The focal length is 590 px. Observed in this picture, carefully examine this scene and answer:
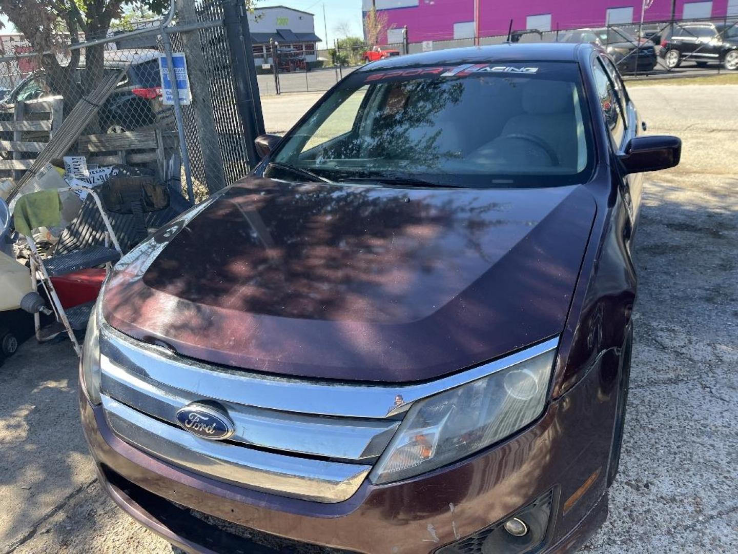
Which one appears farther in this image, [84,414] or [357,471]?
[84,414]

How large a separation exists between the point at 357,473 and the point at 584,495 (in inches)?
27.4

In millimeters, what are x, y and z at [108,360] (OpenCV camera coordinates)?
(-847, 271, 1920)

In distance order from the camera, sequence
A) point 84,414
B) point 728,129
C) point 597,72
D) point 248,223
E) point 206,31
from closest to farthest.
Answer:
point 84,414, point 248,223, point 597,72, point 206,31, point 728,129

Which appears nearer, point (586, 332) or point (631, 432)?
point (586, 332)

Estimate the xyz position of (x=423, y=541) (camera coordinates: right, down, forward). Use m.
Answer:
(0.14, 0.68, 1.52)

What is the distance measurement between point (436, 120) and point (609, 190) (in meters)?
1.03

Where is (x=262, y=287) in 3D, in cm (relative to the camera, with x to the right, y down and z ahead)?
(-34, 3, 189)

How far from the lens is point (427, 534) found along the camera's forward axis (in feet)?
4.96

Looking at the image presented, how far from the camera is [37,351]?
3.98 m

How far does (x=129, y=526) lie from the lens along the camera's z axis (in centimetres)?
239

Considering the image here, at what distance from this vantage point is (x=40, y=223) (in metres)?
3.57

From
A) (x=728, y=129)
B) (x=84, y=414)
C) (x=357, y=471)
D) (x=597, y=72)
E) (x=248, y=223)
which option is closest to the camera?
(x=357, y=471)

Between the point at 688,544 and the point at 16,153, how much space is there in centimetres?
794

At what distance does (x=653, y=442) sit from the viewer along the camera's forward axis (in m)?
2.60

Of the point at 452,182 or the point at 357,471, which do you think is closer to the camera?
the point at 357,471

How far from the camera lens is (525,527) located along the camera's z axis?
64.2 inches

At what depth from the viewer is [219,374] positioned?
5.41 feet

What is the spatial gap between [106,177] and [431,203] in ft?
14.3

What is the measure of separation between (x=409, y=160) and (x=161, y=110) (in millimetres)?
5144

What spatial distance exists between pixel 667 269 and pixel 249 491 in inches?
151

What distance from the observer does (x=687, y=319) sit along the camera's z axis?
363 centimetres

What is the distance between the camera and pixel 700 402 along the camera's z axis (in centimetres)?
284
